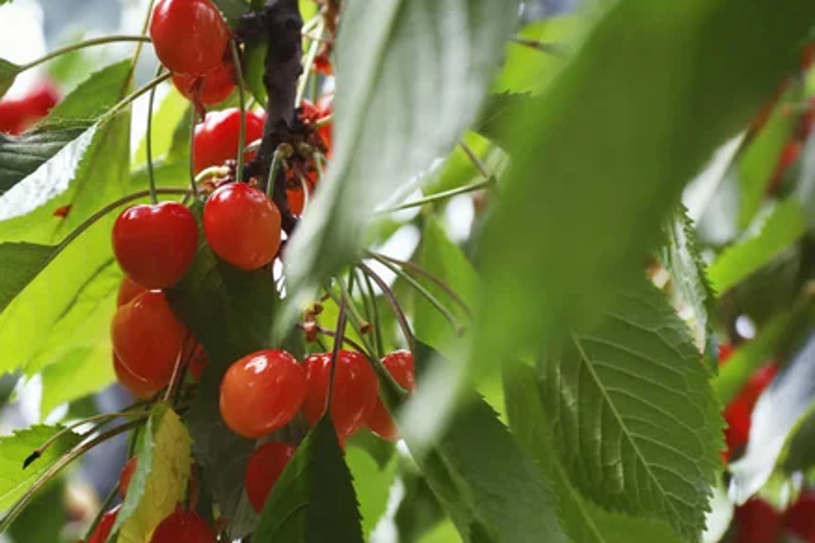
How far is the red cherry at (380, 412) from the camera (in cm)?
81.3
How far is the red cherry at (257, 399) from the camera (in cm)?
76.6
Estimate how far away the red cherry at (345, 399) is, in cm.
79.3
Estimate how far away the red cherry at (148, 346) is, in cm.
80.1
